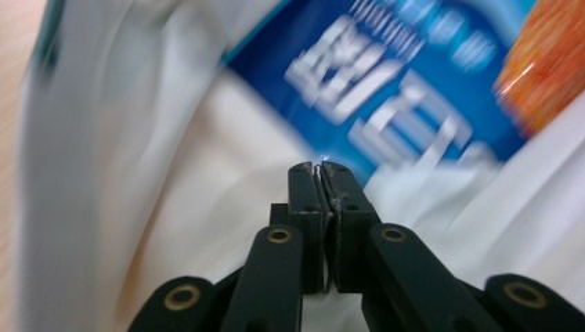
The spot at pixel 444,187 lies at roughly 4.9 in from the camera.
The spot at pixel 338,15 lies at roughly 5.4 in from the camera.
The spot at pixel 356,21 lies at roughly 5.3 in from the camera.
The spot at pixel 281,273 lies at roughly 2.3 in from the camera.
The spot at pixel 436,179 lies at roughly 4.9 in from the camera.
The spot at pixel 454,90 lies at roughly 5.0 in from the camera.
